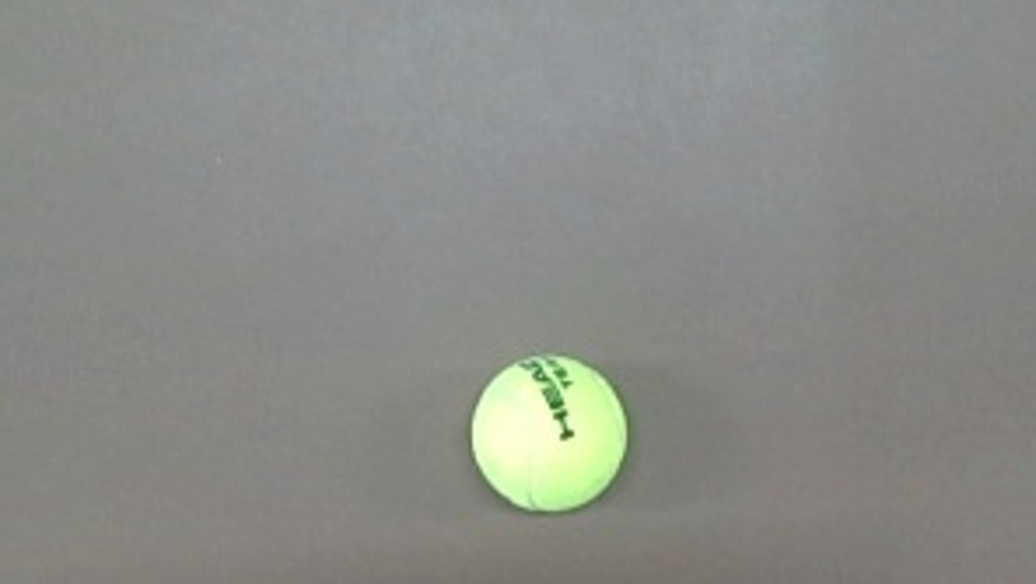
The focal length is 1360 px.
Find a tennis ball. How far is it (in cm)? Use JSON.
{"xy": [551, 431], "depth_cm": 55.6}
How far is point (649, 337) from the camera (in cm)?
61.0
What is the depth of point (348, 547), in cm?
62.3
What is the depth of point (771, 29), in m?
0.590
